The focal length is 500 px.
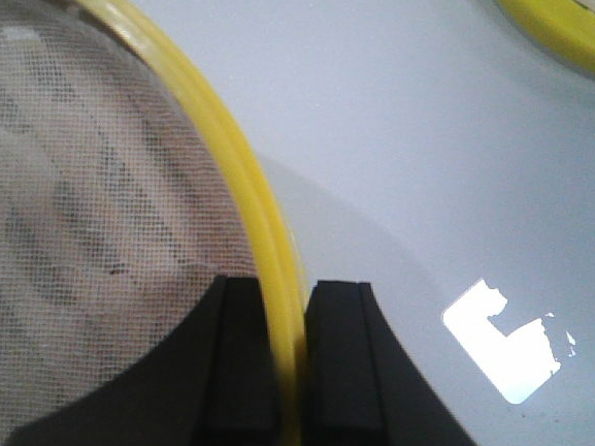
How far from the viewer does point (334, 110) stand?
245 mm

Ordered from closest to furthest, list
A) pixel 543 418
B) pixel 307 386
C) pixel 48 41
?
pixel 307 386 → pixel 48 41 → pixel 543 418

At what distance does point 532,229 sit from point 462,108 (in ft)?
0.22

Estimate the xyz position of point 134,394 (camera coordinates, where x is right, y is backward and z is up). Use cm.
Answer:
(-2.3, -7.3, -2.4)

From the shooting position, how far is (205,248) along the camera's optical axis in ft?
0.47

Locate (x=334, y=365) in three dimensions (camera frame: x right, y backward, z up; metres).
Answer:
(0.006, -0.085, -0.024)

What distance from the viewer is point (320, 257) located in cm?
23.7

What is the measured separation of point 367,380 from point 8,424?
4.62 inches

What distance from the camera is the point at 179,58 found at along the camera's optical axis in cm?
10.1

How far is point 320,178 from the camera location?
24.1 centimetres

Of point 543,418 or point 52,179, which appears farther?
point 543,418

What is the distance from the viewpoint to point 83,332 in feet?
0.48

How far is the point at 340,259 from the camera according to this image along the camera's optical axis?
0.777ft

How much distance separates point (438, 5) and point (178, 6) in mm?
130

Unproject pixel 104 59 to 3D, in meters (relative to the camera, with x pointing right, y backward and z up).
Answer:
(-0.054, -0.139, 0.045)

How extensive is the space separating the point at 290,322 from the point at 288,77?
176mm

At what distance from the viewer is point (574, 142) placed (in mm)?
245

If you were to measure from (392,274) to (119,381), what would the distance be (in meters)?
0.17

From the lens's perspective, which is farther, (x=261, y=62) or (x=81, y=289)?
(x=261, y=62)

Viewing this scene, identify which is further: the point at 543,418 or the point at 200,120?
the point at 543,418

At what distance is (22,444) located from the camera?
62 mm

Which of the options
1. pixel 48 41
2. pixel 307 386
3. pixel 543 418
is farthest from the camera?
pixel 543 418

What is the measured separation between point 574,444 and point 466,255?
0.307ft
